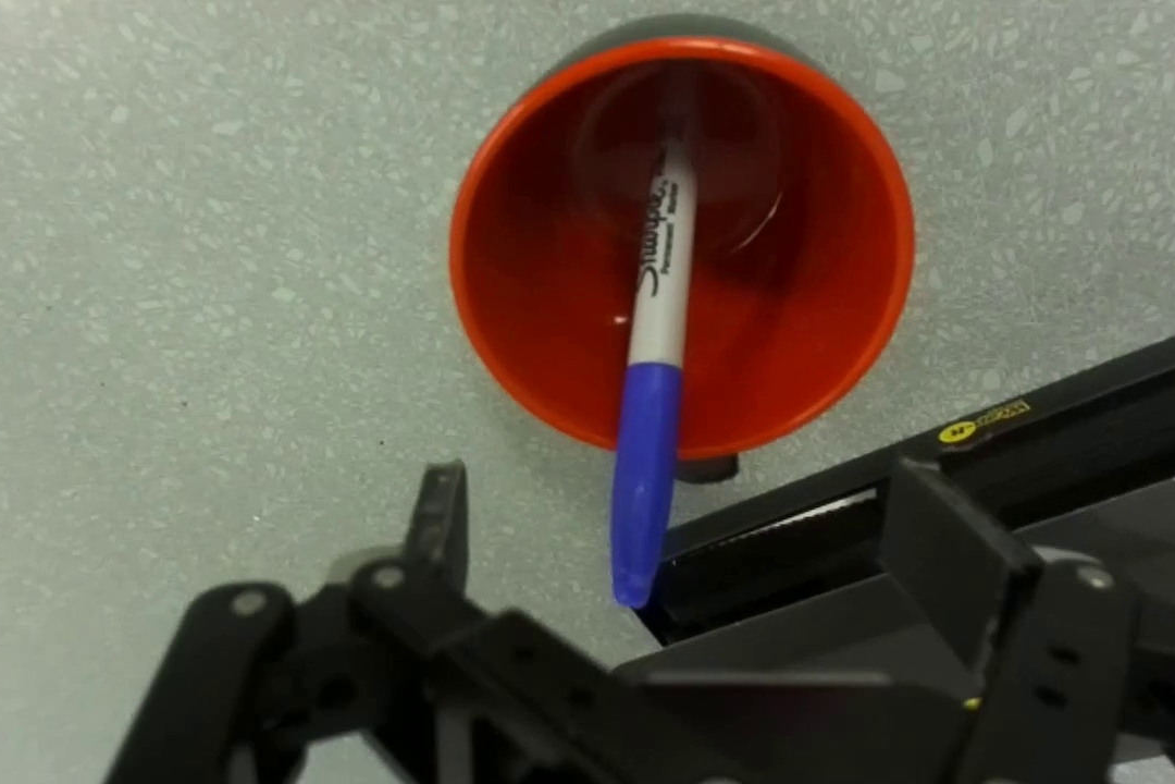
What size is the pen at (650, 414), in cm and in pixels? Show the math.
Real span ~ 10.6 cm
Edges: (631, 607), (677, 145)
Apparent span = sqrt((677 - 631)**2 + (607 - 145)**2) = 464 px
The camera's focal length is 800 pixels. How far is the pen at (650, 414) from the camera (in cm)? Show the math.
Depth = focal length * real span / apparent span = 800 * 10.6 / 464 = 18.3 cm
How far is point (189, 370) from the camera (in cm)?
30.5
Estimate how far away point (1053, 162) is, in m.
0.213
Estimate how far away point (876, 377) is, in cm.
25.6
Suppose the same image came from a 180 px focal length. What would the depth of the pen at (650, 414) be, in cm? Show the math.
Depth = focal length * real span / apparent span = 180 * 10.6 / 464 = 4.1 cm
